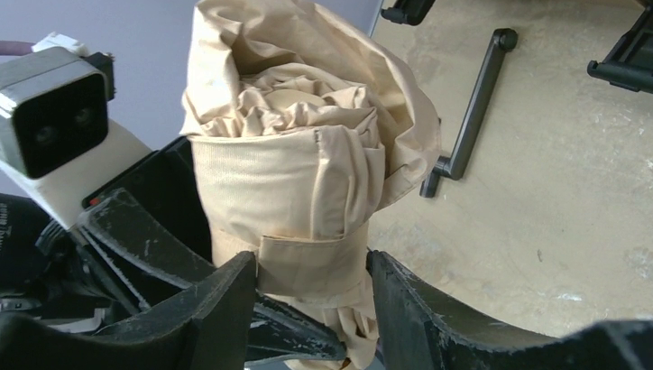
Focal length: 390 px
If I'm looking through this camera, how far away is point (x=556, y=24), in millimetres? Leave out the unit.
=> 446
Determine whether point (x=301, y=153) or point (x=281, y=322) is closer to the camera.
=> point (x=301, y=153)
Range to point (x=529, y=110), in millimetres? Leave out the unit.
=> 461
Depth estimate for point (x=39, y=84), please. Use millimetres. Leave out the unit.
=> 144
